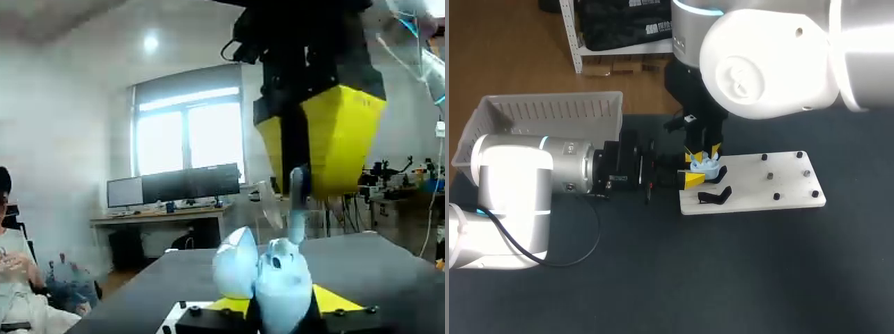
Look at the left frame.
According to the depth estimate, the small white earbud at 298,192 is 3.3 inches from the camera.
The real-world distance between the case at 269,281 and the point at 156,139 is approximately 128.2 inches.
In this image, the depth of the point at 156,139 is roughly 125.1 inches.
